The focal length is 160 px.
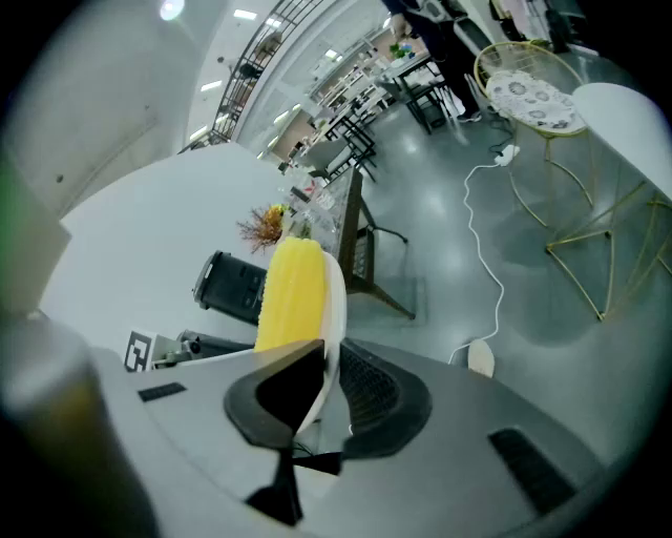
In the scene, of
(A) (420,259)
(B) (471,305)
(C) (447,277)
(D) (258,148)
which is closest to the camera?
(B) (471,305)

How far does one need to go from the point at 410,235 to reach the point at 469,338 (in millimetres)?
758

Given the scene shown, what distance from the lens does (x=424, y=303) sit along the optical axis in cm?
81.6

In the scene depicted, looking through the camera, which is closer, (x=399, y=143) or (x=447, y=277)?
(x=447, y=277)

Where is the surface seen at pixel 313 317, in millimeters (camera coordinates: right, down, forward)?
(-18, 40, 120)

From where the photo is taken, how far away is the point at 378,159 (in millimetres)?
1881

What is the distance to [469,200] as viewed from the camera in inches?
31.61

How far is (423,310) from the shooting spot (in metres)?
0.801

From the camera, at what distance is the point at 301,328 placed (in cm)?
11.8

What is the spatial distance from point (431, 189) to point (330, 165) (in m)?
1.139

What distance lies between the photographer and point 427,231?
977 mm

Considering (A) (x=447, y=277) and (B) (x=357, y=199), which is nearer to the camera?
(B) (x=357, y=199)

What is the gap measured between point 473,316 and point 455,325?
95 millimetres

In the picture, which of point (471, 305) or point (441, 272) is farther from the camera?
point (441, 272)

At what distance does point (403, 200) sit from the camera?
1.264 metres

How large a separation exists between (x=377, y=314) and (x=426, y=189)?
1049mm

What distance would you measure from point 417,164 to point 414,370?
178.8cm

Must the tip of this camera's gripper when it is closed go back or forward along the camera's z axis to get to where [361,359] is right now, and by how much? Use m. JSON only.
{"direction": "back", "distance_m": 0.021}

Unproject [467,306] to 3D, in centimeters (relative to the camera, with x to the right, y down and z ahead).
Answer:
(64.1, 19.5, 63.2)

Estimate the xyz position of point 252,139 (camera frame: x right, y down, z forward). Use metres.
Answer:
(-2.496, -3.807, 3.696)

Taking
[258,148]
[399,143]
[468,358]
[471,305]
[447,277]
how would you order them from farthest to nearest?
[258,148] → [399,143] → [447,277] → [471,305] → [468,358]

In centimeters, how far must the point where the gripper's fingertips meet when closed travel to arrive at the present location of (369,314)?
103.7

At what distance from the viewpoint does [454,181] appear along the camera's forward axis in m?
0.936

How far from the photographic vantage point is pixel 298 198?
0.728 metres

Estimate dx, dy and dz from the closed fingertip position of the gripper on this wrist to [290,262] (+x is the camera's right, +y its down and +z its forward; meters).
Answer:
(-0.031, -0.056, 0.024)

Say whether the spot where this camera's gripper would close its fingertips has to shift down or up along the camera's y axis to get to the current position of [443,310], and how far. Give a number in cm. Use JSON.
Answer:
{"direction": "down", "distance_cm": 17.7}

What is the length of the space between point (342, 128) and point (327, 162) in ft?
3.184
